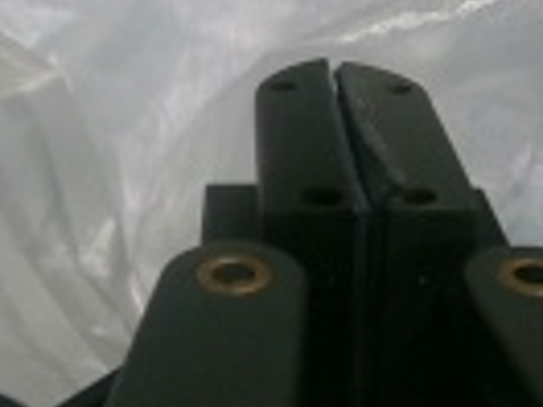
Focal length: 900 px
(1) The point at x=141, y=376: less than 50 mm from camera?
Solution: no
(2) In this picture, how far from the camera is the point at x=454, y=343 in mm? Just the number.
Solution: 82
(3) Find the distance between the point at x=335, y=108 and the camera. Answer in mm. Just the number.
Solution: 108
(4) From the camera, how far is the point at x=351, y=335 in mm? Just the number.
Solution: 88
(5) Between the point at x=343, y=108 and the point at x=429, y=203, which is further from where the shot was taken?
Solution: point at x=343, y=108
